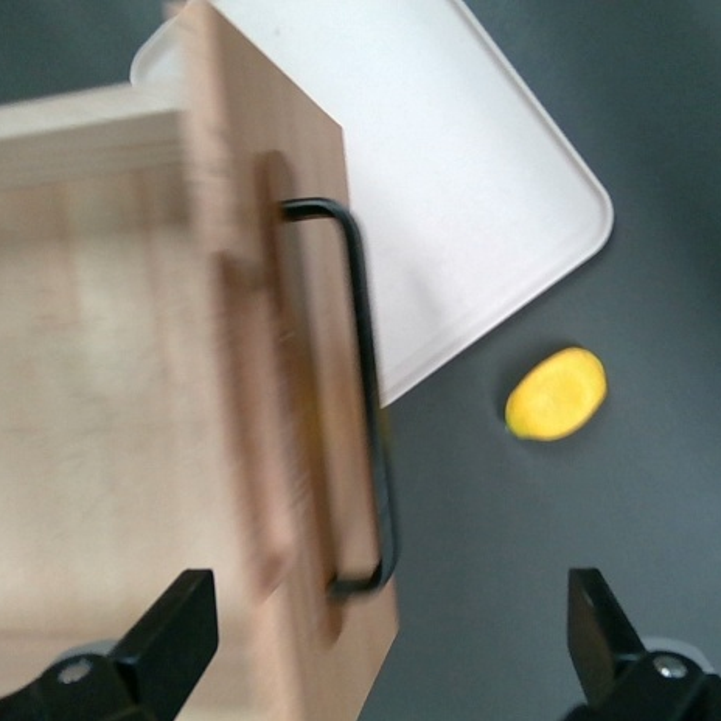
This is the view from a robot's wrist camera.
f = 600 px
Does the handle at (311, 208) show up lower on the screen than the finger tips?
no

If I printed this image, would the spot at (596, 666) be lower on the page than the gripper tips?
yes

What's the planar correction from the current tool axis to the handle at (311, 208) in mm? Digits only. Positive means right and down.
-30, -104

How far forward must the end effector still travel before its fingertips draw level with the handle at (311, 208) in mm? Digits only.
71

